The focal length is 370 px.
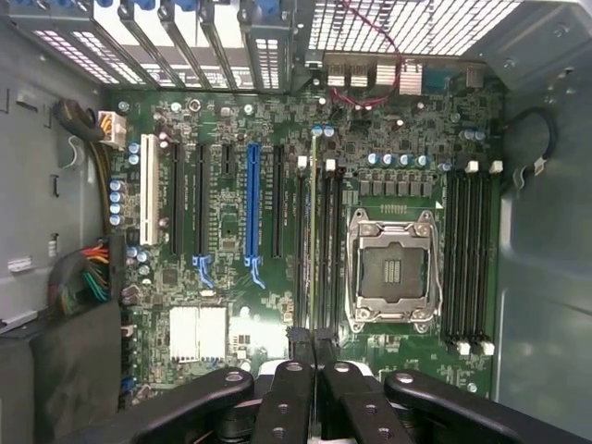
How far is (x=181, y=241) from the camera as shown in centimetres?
29.8

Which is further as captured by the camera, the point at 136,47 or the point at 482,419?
the point at 136,47

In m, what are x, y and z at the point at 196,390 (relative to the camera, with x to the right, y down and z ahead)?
(-0.025, 0.042, 0.092)

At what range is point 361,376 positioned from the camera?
10.5 centimetres

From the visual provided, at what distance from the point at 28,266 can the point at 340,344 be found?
23.0 cm

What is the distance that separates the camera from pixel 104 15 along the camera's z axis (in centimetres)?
18.5

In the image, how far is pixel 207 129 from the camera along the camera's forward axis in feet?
0.971

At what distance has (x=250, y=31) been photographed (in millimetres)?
194

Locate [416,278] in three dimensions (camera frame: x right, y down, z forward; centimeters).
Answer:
(10.2, 4.4, 30.4)

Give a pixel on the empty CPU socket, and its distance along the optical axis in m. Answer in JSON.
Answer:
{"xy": [390, 269], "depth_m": 0.303}

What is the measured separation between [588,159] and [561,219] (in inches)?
1.74

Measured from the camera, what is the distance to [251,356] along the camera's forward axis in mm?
304

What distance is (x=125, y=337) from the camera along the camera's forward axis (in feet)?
0.967

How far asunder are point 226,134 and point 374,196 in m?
0.132

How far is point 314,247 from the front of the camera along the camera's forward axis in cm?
30.0

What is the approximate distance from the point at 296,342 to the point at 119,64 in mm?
221

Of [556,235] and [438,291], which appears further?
[438,291]

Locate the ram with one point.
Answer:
[313, 231]

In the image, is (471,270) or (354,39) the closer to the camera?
(354,39)
